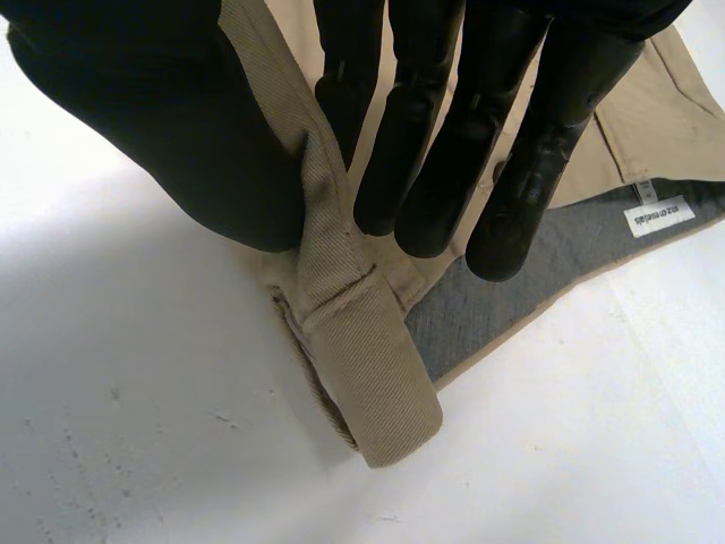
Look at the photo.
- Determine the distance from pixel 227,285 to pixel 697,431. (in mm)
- 245 mm.
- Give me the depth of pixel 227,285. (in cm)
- 14 cm.
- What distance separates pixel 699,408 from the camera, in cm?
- 23 cm.
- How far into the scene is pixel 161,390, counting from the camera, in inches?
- 5 in.
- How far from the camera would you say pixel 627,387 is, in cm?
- 22 cm.
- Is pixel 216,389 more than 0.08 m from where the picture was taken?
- Yes.
